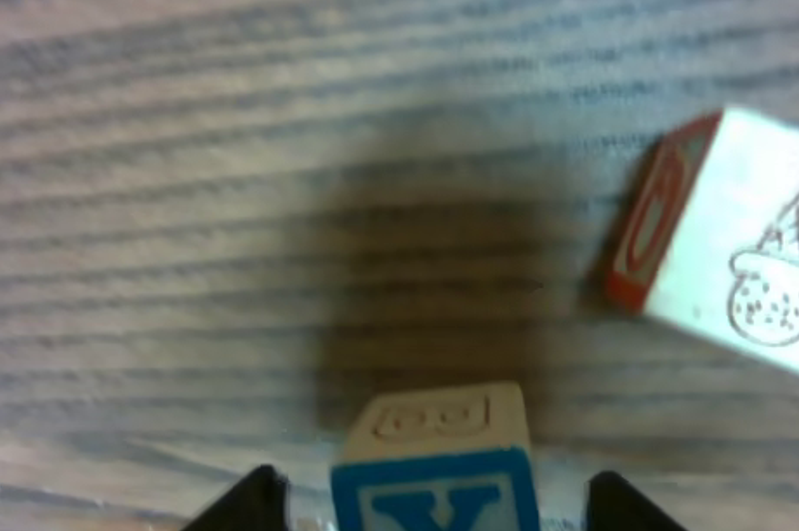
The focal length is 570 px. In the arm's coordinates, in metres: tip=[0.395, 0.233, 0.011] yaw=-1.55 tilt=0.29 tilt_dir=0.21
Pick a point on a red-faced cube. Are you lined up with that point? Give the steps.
Red-faced cube: at (780, 219)
Going straight down, the gripper lands at: (448, 499)
Gap right in the image ≈ 0.043 m
Gap up in the image ≈ 0.047 m
Image right, in the arm's axes = (cos(yaw), sin(yaw)) = (cos(-1.55), sin(-1.55)) = (0.021, -1.000)
Image up, in the arm's axes = (-sin(yaw), cos(yaw)) = (1.000, 0.021)
Move = gap right * image right + gap up * image up = 0.043 * (0.021, -1.000) + 0.047 * (1.000, 0.021) = (0.048, -0.042) m
Target = tip + move = (0.395, 0.233) + (0.048, -0.042) = (0.443, 0.191) m
Distance to move = sqrt(0.048^2 + (-0.042)^2) = 0.064 m
Lined up (within 0.02 m)? 0.064 >= 0.02, so no
